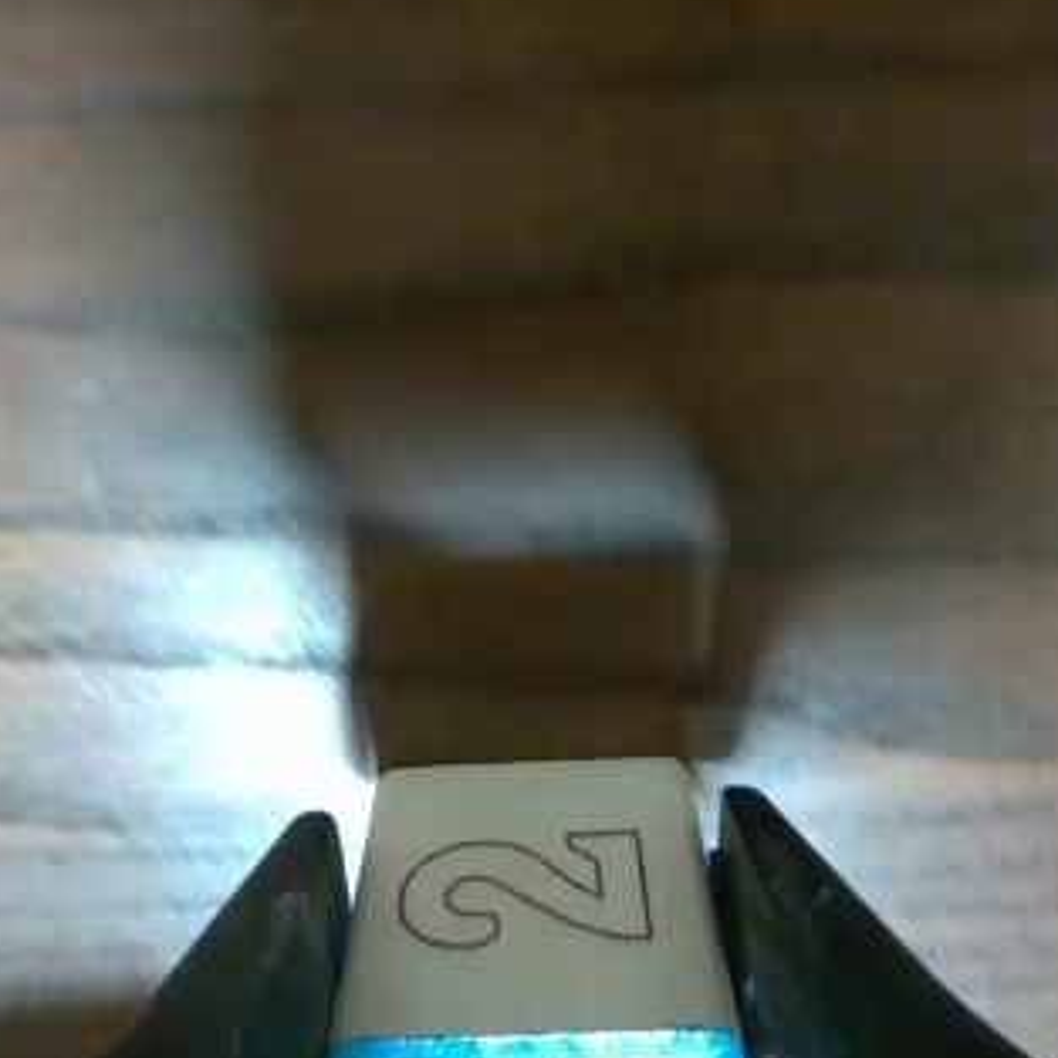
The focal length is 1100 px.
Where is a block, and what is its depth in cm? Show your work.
Position in the image: (532, 985)
Opposite edges: (353, 934), (714, 934)
Span in pixels = 714 - 353 = 361 px
Physical span ≈ 2.8 cm
Depth = focal length × physical span / span in pixels = 1100 × 2.8 / 361 = 8.5 cm
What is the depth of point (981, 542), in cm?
9.4
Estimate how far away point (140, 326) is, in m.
0.09
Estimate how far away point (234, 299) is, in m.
0.09
